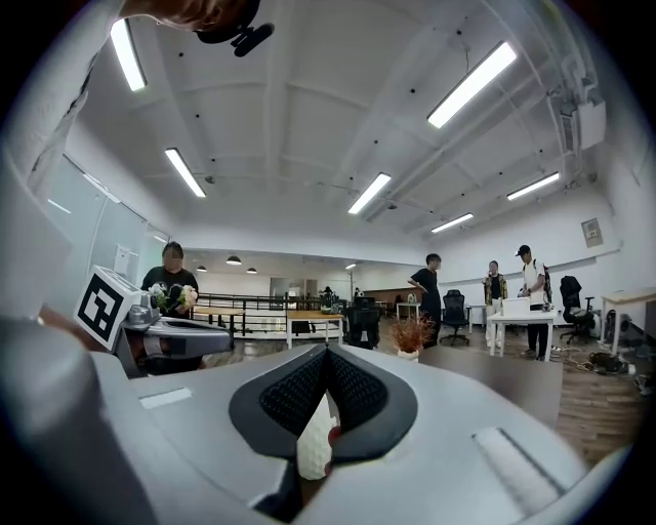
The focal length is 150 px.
### what's the real distance the spot at column 419, row 242 to the spot at column 364, row 312
13.8 feet.

### Based on this photo, what's the distance between the spot at column 208, row 159 and the spot at column 208, row 249?
6.5 feet.

### What depth does the camera see the spot at column 364, row 312 at?
6.7 feet.

### Which object, the spot at column 323, row 198 or the spot at column 208, row 159, has more distance to the camera?
The spot at column 323, row 198.

### i need the depth for the spot at column 276, row 153
7.8 feet.

### Quick one: depth of the spot at column 333, row 158?
8.6 feet.

